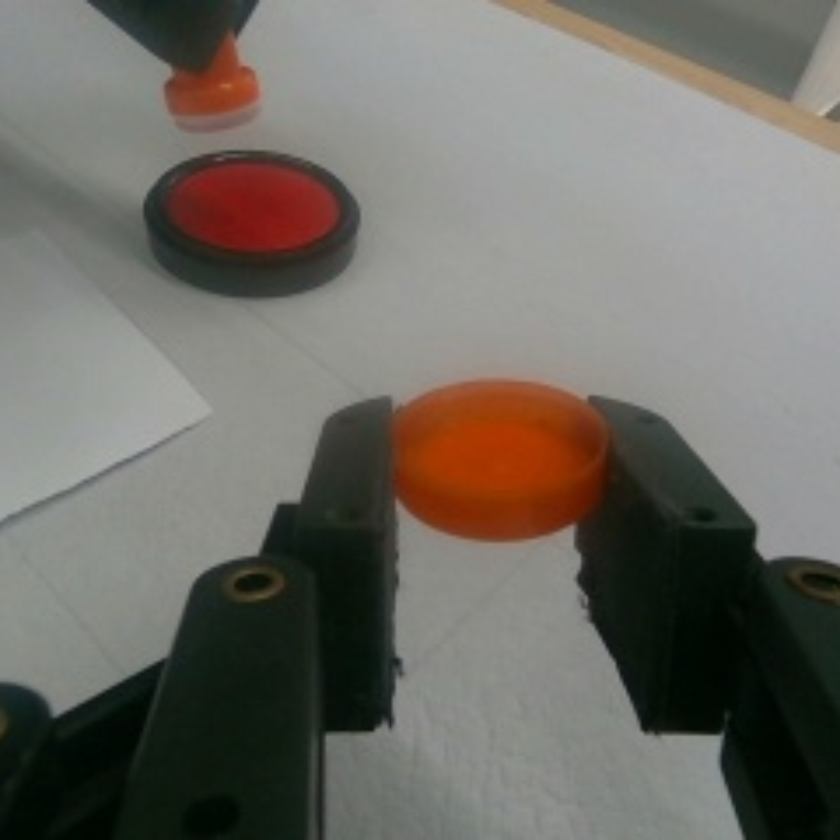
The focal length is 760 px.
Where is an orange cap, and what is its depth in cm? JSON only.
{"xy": [215, 96], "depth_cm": 20.2}
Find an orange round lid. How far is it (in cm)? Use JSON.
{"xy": [498, 439], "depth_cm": 8.6}
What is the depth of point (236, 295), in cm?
23.3
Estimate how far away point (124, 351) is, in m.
0.21
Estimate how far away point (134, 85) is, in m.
0.32
